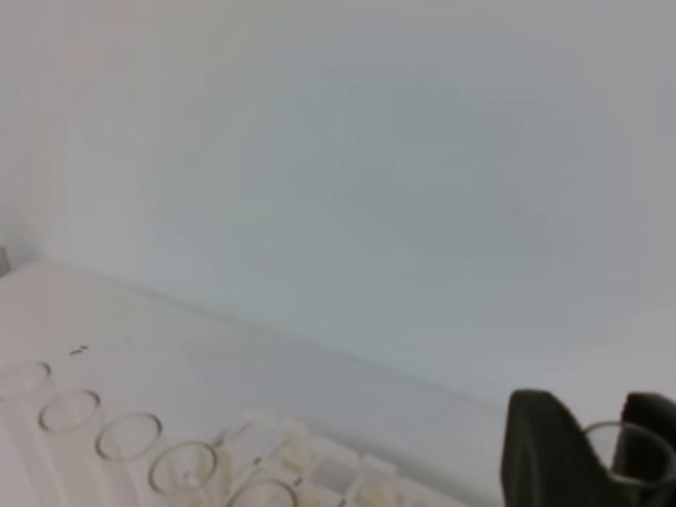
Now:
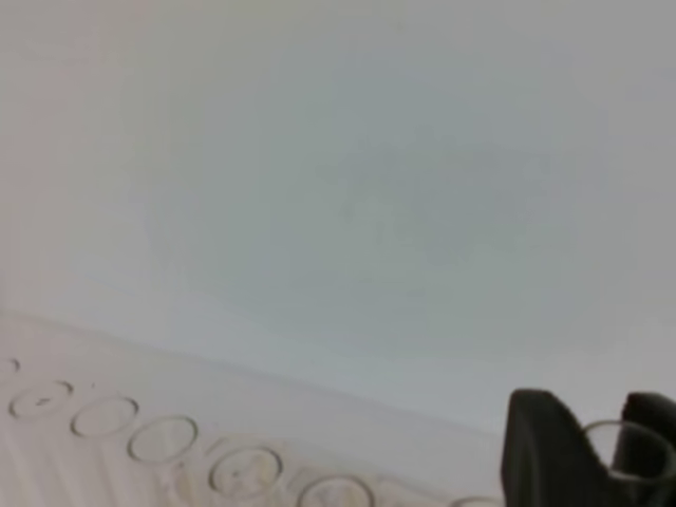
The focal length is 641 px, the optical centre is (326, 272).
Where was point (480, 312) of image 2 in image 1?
[498, 308]
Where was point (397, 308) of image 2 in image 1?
[417, 299]
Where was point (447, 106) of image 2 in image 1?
[474, 106]
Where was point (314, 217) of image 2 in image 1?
[339, 206]
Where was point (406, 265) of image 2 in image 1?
[427, 259]
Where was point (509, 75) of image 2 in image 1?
[538, 79]
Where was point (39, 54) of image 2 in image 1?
[80, 34]
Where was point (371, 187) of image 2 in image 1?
[396, 181]
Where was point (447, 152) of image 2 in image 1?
[472, 152]
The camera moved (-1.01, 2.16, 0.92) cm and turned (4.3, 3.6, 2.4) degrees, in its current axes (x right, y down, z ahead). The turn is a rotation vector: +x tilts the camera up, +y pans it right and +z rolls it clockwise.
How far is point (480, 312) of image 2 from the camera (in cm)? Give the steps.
Match in image 1: (498, 308)
Lens distortion: small
With the camera's turn undone = (498, 308) rotated by (-4.3, -3.6, -2.4) degrees = (459, 349)
Disparity in y = 349 - 312 = 37 px
Pixels from centre = 349 - 272 = 77 px
Depth = (focal length * move down - pixels from centre * move ahead) / disparity = (641 * 2.16 - 77 * 0.92) / 37 = (1384.56 - 70.84) / 37 = 1313.72 / 37 = 35.5 cm
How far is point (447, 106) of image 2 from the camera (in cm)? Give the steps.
Match in image 1: (474, 106)
Lens distortion: small
With the camera's turn undone = (474, 106) rotated by (-4.3, -3.6, -2.4) degrees = (424, 153)
Disparity in y = 153 - 106 = 47 px
Pixels from centre = 153 - 272 = -119 px
Depth = (focal length * move down - pixels from centre * move ahead) / disparity = (641 * 2.16 - (-119) * 0.92) / 47 = (1384.56 - (-109.48)) / 47 = 1494.04 / 47 = 31.8 cm
